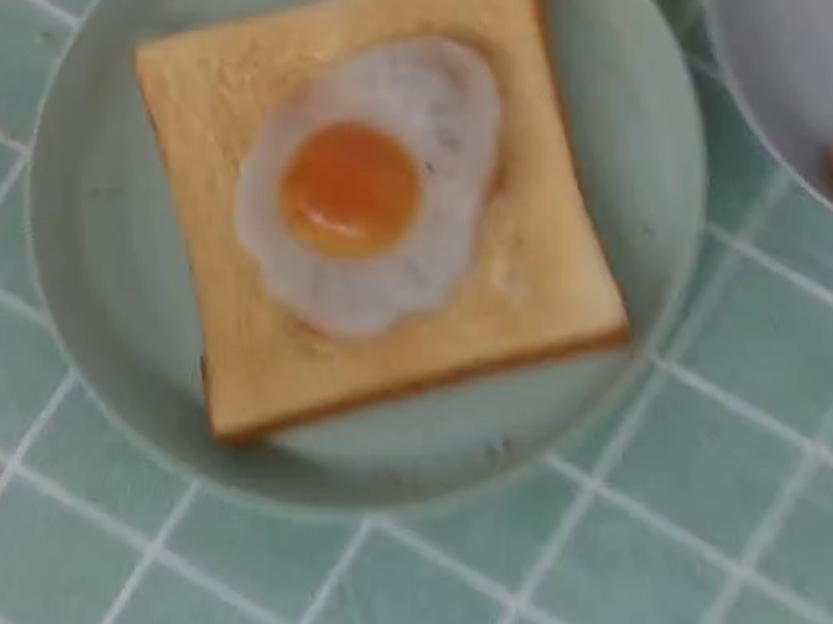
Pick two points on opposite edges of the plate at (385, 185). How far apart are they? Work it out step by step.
Real span ≈ 18.9 cm
Edges: (29, 185), (704, 185)
Apparent span = 704 - 29 = 675 px
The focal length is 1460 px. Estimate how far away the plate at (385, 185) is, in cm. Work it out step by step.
Depth = focal length · real span / apparent span = 1460 · 18.9 / 675 = 40.9 cm
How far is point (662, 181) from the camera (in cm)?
40.3
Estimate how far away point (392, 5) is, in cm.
40.6
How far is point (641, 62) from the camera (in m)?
0.41
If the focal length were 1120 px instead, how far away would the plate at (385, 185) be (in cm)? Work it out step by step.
Depth = focal length · real span / apparent span = 1120 · 18.9 / 675 = 31.4 cm
